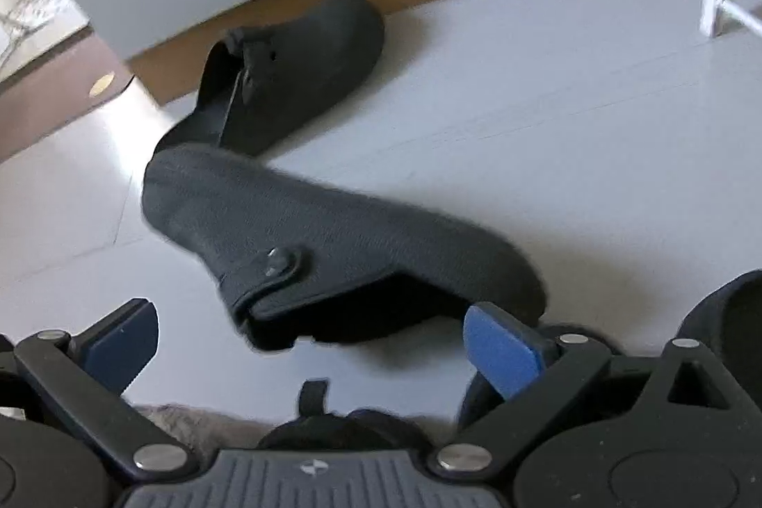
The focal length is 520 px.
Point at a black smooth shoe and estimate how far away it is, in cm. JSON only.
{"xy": [269, 79], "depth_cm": 47.4}
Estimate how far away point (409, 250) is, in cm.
26.7
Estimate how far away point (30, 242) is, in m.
0.617
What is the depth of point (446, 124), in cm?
44.4
